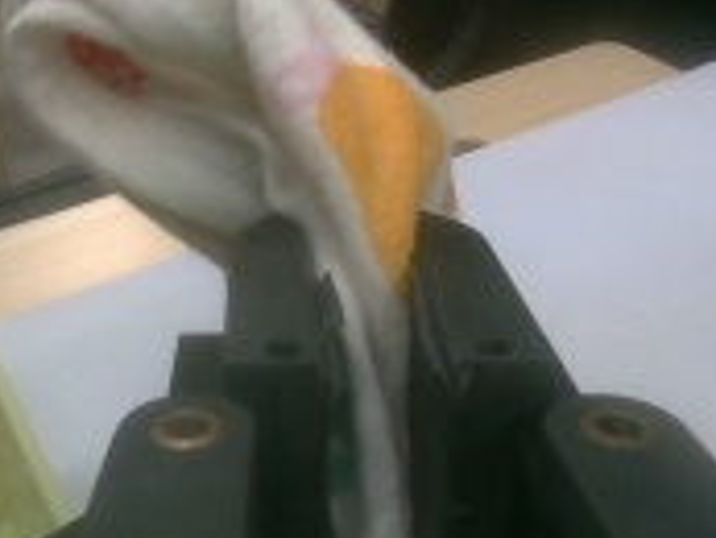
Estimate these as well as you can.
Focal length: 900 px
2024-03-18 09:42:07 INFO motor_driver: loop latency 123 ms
Which one is farther, camera-wise: pixel <358, 366> or pixel <523, 283>? pixel <523, 283>
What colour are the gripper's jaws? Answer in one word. Black
Tell me if pixel <180, 320> is nearer to the camera than 11 inches. (Y/N) N
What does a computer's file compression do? It makes files take up less storage space by encoding their data more efficiently.
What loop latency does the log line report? 123 ms
What's the distance from my viewpoint to the cloth at <300, 151> in inches? about 3.9 inches
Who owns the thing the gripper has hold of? I can't tell who owns it from the photo.
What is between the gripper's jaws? A piece of fabric
